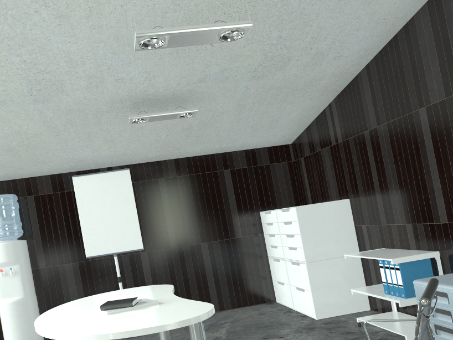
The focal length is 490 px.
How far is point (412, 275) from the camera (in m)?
3.763
